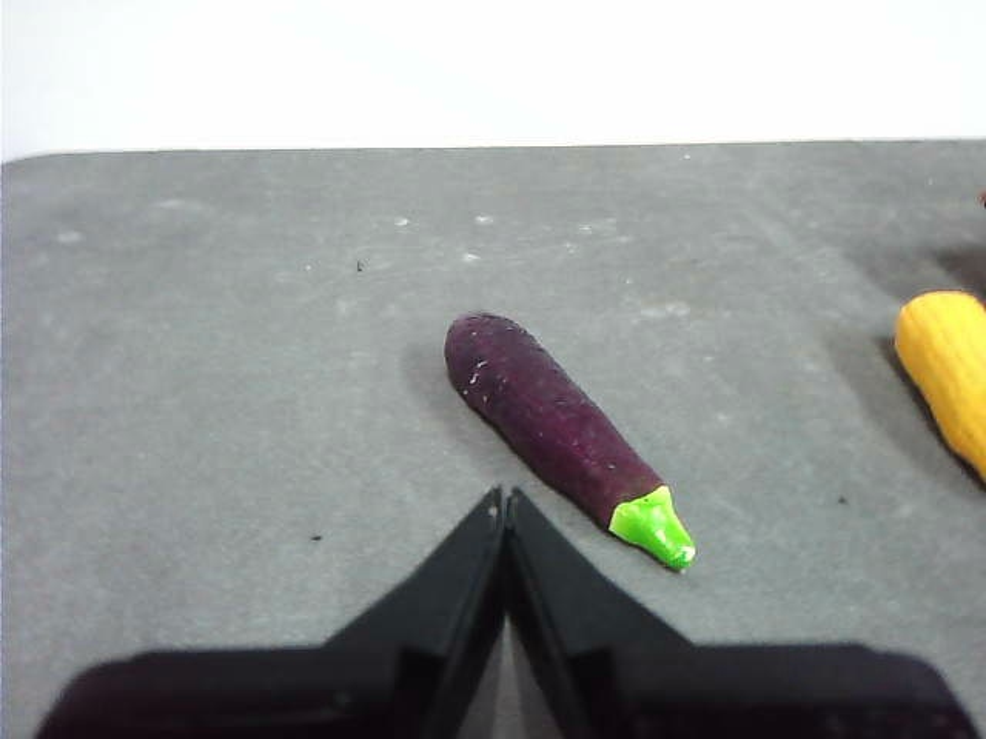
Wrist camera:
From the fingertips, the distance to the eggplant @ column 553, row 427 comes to 6 in.
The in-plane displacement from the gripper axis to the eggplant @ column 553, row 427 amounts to 1 in to the right and 2 in down.
